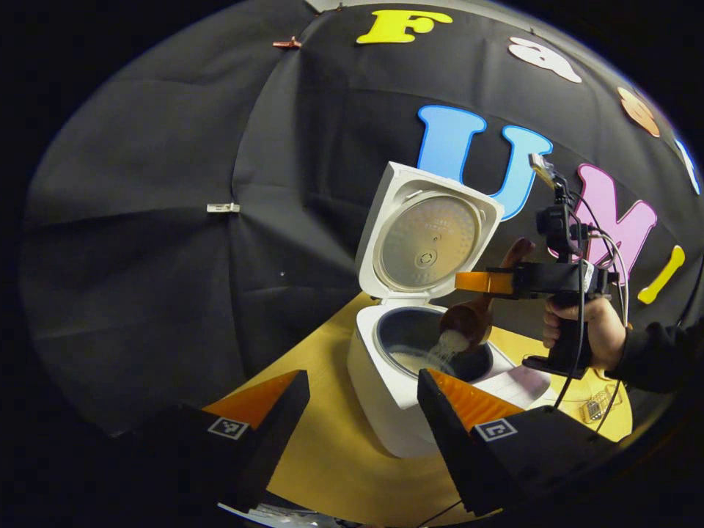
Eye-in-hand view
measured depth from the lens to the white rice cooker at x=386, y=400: 23.5 cm
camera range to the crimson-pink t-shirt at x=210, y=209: no crimson-pink t-shirt in this image
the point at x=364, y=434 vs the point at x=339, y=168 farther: the point at x=339, y=168
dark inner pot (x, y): x=421, y=352
